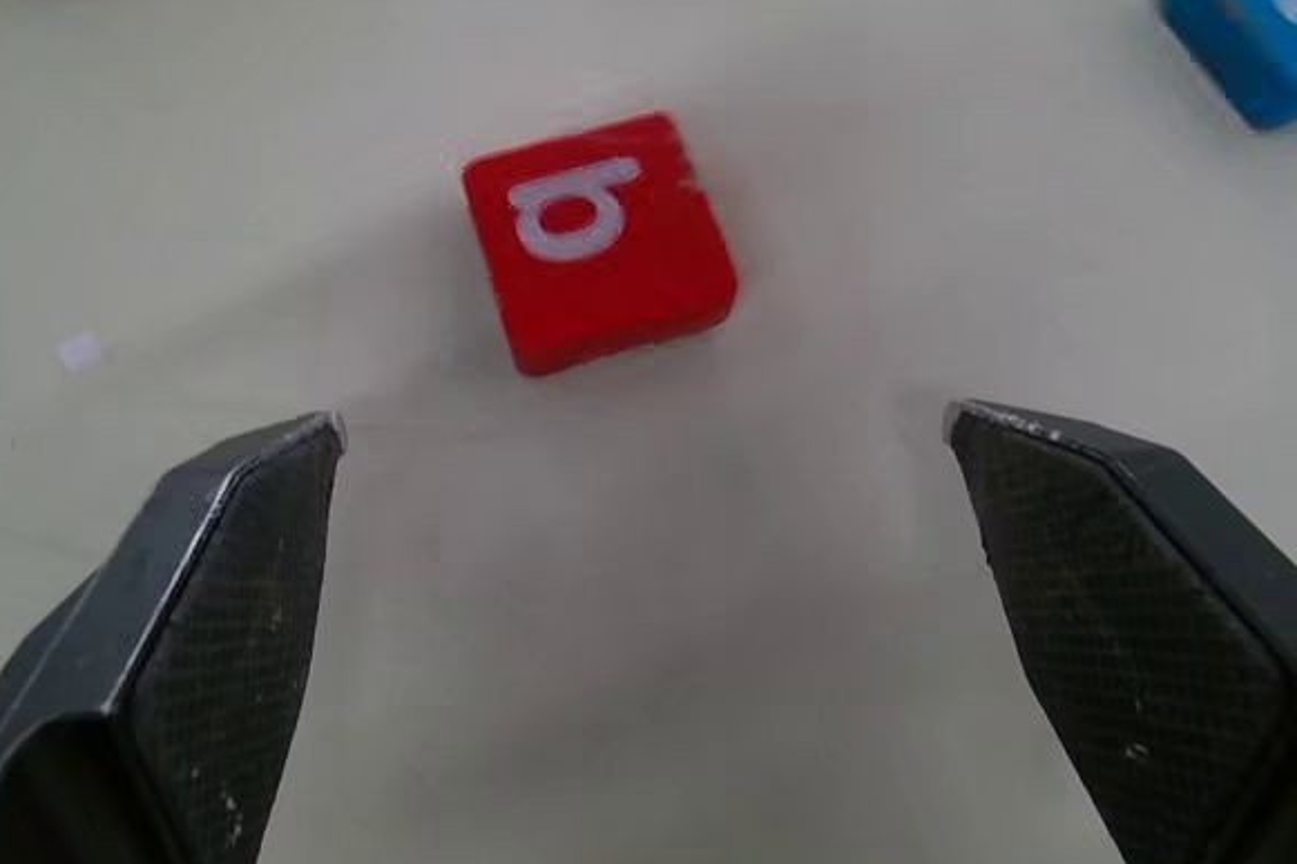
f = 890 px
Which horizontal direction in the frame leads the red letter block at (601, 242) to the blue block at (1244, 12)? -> Right
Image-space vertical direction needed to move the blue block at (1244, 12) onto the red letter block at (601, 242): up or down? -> Down
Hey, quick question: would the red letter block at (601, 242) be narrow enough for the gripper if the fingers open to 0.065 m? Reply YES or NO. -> YES
